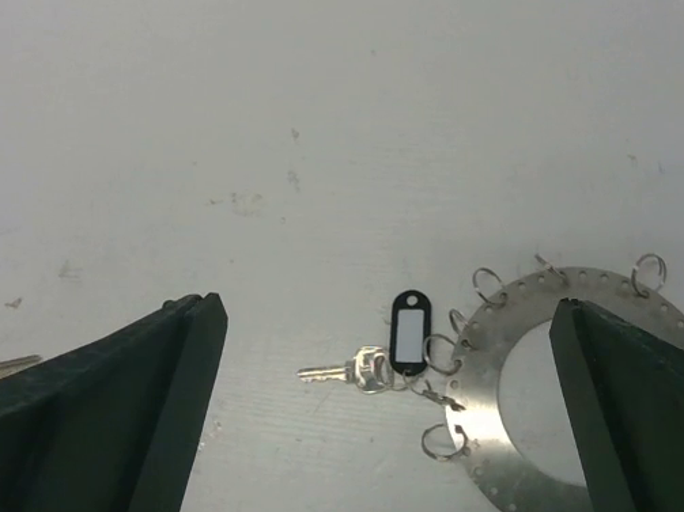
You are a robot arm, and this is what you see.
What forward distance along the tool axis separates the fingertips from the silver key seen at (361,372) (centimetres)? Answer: 7.0 centimetres.
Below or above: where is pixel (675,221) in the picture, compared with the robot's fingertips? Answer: Above.
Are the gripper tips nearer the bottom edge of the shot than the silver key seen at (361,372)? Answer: No.
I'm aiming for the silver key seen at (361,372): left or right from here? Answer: Left.
